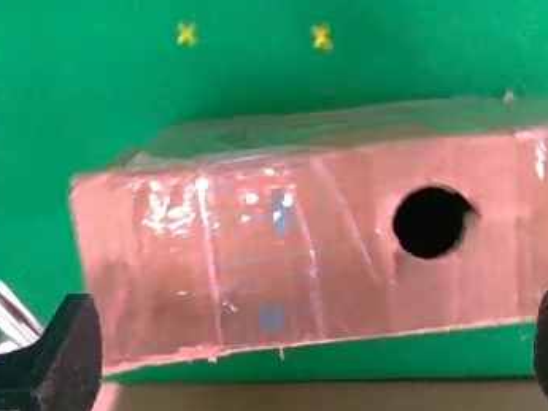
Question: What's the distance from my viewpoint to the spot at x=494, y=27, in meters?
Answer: It's 0.398 m away.

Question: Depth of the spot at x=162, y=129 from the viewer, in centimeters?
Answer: That's 41.0 cm.

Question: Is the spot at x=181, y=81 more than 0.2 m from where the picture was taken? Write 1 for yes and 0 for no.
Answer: 1

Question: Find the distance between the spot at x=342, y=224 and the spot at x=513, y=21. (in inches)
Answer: Estimated: 8.6 in.

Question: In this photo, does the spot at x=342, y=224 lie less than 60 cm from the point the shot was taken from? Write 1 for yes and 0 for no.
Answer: 1

